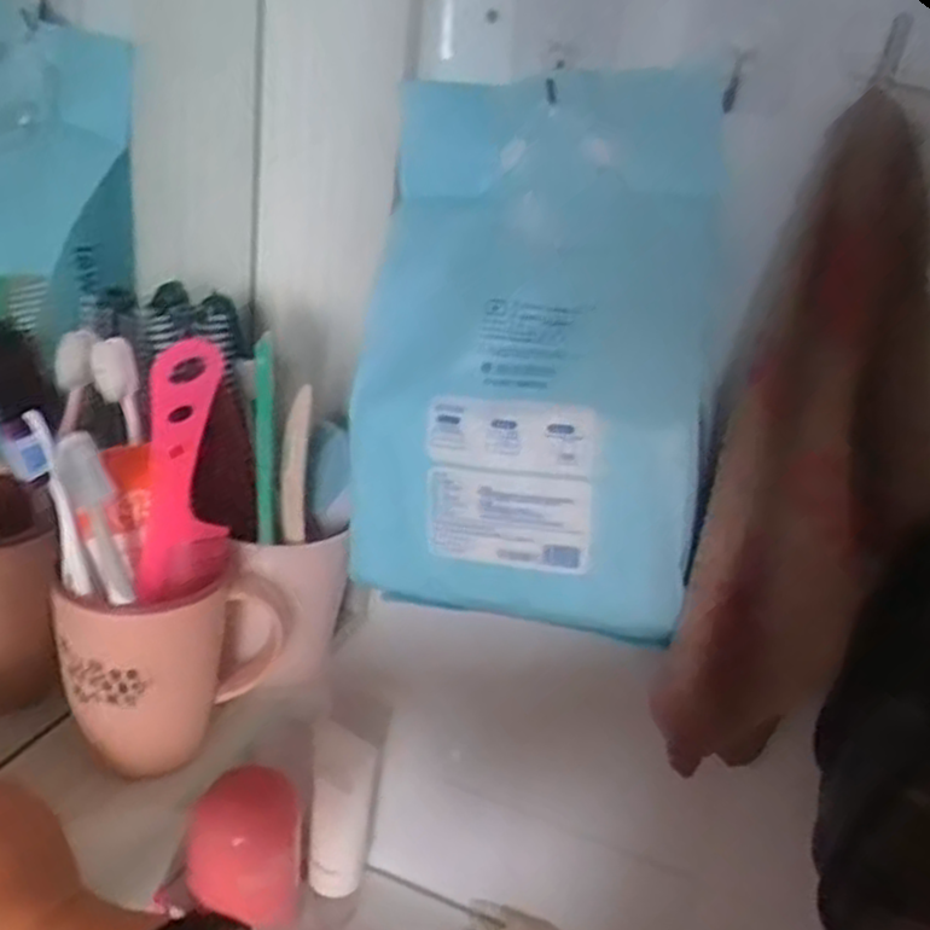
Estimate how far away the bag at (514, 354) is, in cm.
50.7
